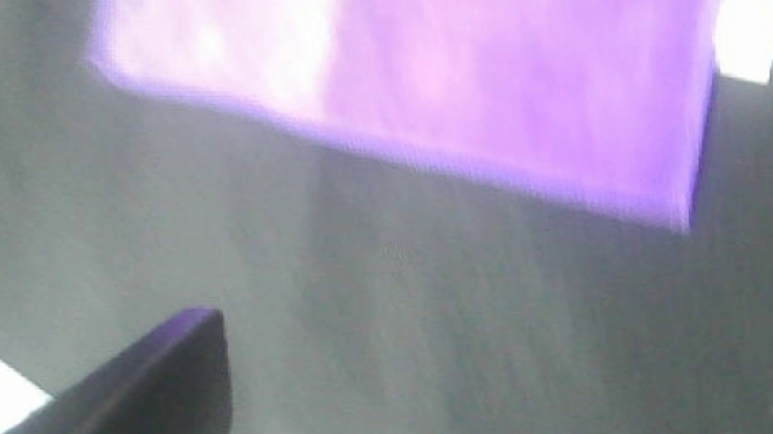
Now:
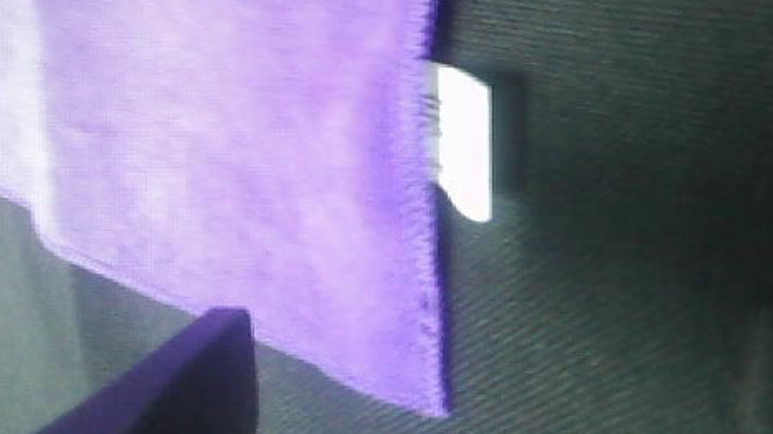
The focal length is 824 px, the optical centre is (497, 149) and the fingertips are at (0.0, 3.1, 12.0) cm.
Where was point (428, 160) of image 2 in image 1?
[717, 43]
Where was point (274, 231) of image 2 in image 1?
[555, 100]
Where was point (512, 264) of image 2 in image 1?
[770, 111]
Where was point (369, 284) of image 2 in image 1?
[645, 132]
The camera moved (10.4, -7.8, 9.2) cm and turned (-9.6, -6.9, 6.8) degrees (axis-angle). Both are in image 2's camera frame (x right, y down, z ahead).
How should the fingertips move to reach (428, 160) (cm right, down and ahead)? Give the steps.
Match in image 1: (717, 43)
Lens distortion: small
With the camera's turn undone = (717, 43) rotated by (9.6, 6.9, -6.8) degrees = (815, -143)
Parallax in x = 815 - 428 = 387 px
Pixels from centre = 815 - 497 = 318 px
Depth = (focal length * move right - pixels from centre * move ahead) / parallax = (824 * 10.4 - 318 * 9.2) / 387 = (8569.6 - 2925.6) / 387 = 5644 / 387 = 14.6 cm
Right of the camera = (x - centre x) * depth / focal length = (428 - 497) * 14.6 / 824 = -1.2 cm
Down from the camera = (y - centre y) * depth / focal length = (160 - 149) * 14.6 / 824 = 0.2 cm
From the fingertips = (right, down, depth) - fingertips = (-1.2, 0.2, 14.6) - (0.0, 3.1, 12.0) = (-1.2, -2.9, 2.6) cm
If I closed now, would that point be between the fingertips? no
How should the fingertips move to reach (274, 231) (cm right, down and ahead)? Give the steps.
Match in image 1: (555, 100)
Lens distortion: small
With the camera's turn undone = (555, 100) rotated by (9.6, 6.9, -6.8) degrees = (644, -56)
Parallax in x = 644 - 274 = 370 px
Pixels from centre = 644 - 497 = 147 px
Depth = (focal length * move right - pixels from centre * move ahead) / parallax = (824 * 10.4 - 147 * 9.2) / 370 = (8569.6 - 1352.4) / 370 = 7217.2 / 370 = 19.5 cm
Right of the camera = (x - centre x) * depth / focal length = (274 - 497) * 19.5 / 824 = -5.3 cm
Down from the camera = (y - centre y) * depth / focal length = (231 - 149) * 19.5 / 824 = 1.9 cm
From the fingertips = (right, down, depth) - fingertips = (-5.3, 1.9, 19.5) - (0.0, 3.1, 12.0) = (-5.3, -1.2, 7.5) cm
If I closed now, would that point be between the fingertips? no
